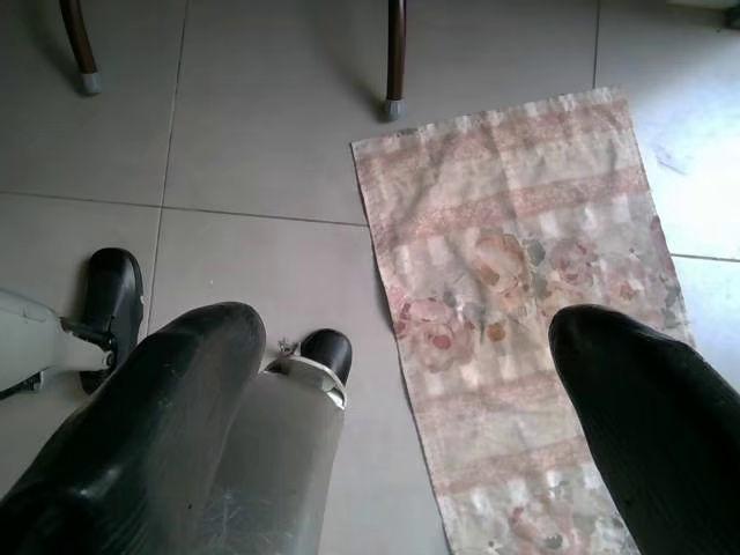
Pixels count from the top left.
Going by depth from the camera, is pixel <325, 127> the nearer one relative to pixel <232, 377>? True or false? false
Depth-wise, which is further back, pixel <572, 501> or pixel <164, 421>? pixel <572, 501>
Find the depth of pixel <441, 376>. around 62.8 centimeters
